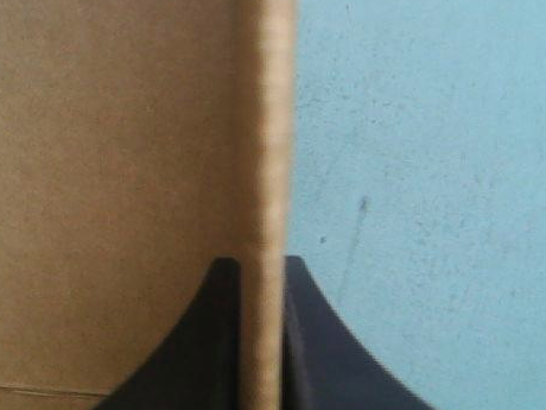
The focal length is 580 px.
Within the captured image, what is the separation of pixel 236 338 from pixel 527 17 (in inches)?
16.60

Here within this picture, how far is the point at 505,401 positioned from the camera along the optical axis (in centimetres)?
39.3

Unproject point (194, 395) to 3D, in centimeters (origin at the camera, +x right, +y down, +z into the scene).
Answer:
(-1.0, 2.3, 7.5)

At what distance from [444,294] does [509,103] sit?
0.469 ft

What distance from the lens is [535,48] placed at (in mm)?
429

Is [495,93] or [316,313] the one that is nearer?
[316,313]

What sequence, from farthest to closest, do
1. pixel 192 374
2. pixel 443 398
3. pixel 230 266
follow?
pixel 443 398, pixel 230 266, pixel 192 374

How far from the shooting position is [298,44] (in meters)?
0.413

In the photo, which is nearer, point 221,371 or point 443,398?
point 221,371

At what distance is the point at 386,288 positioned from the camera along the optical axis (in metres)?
0.396

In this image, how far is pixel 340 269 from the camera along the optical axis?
395 millimetres

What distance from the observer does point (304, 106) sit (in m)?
0.407

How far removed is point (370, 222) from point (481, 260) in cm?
7.7

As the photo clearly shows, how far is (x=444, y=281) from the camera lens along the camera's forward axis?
400 millimetres

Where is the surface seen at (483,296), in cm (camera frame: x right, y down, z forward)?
(13.8, 5.9, 40.1)

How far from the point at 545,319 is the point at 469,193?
0.093m

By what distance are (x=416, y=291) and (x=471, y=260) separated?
0.044 m

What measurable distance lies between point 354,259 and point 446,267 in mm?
62

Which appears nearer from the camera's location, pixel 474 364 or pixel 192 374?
pixel 192 374

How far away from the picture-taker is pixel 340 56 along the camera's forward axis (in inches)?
16.32

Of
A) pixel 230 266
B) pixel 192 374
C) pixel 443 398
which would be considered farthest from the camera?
pixel 443 398

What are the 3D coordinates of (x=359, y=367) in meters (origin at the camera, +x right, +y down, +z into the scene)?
(0.012, 0.022, 0.083)

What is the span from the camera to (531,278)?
405mm
